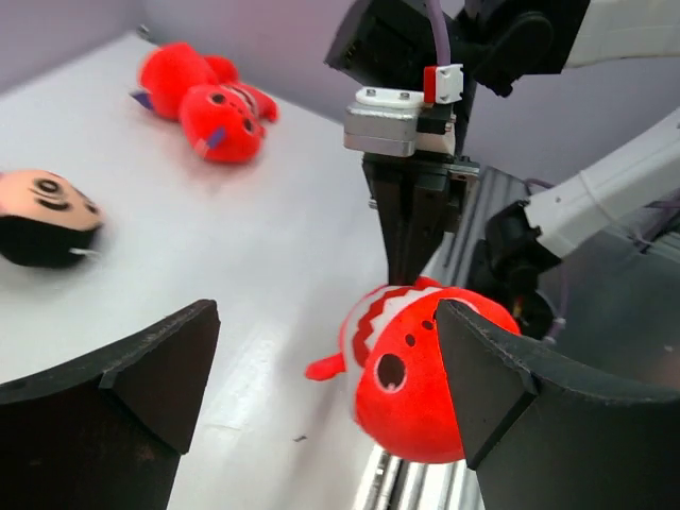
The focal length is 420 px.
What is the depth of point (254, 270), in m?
0.535
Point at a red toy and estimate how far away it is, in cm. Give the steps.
Location: (390, 355)
Edges: (373, 438), (441, 287)
Apparent span = √((441 - 373)² + (438 - 287)²) = 166 px
True span ≈ 10.1 cm
Distance from the camera = focal length · true span / apparent span = 420 · 10.1 / 166 = 25.6 cm
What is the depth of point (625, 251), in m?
0.719
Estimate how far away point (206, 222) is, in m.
0.566
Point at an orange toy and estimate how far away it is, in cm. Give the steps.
Location: (173, 68)
Edges: (146, 106), (198, 54)
Apparent span = √((198 - 146)² + (106 - 54)²) = 74 px
True span ≈ 11.5 cm
Distance from the camera = focal length · true span / apparent span = 420 · 11.5 / 74 = 65.3 cm
